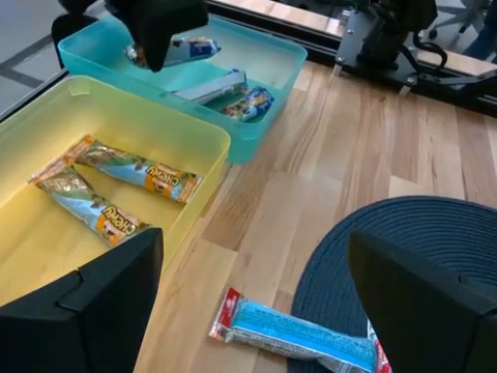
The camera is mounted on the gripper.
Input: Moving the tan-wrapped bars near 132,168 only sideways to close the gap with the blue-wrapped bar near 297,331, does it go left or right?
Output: right
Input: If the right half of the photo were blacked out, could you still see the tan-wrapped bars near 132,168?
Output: yes
